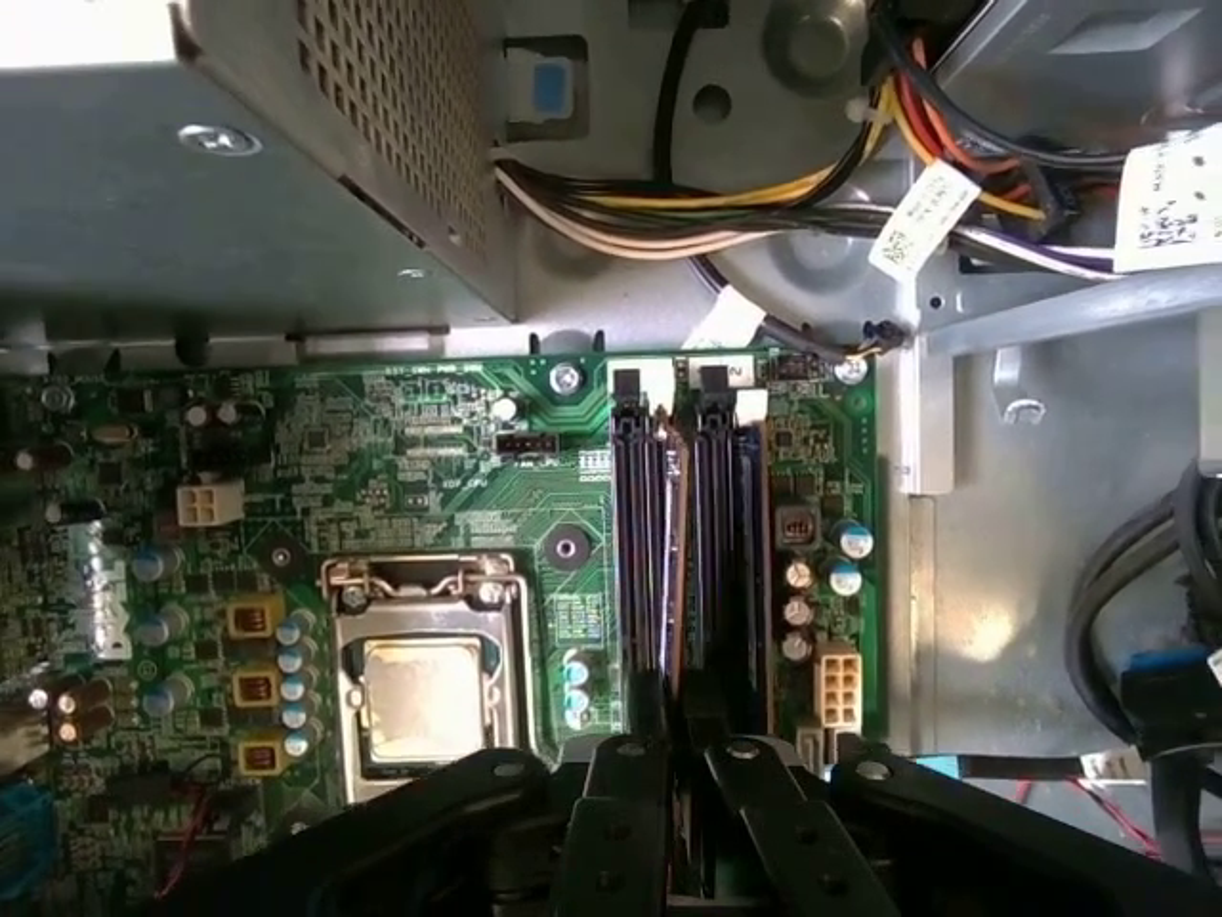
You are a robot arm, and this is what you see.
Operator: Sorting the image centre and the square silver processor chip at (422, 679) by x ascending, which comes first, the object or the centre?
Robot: the object
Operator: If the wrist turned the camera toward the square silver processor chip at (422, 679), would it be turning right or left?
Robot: left
